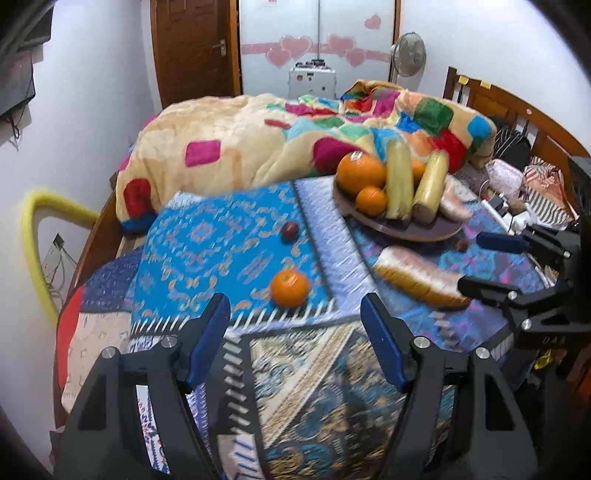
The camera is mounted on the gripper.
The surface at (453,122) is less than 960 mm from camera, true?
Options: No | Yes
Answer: Yes
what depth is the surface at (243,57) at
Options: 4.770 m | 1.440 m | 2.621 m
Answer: 1.440 m
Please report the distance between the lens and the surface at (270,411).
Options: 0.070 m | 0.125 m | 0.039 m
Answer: 0.125 m
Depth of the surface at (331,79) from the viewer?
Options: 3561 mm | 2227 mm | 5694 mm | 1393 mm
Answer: 1393 mm
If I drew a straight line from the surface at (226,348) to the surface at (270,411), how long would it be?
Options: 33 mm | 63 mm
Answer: 63 mm
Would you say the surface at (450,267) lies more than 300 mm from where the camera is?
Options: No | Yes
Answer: No
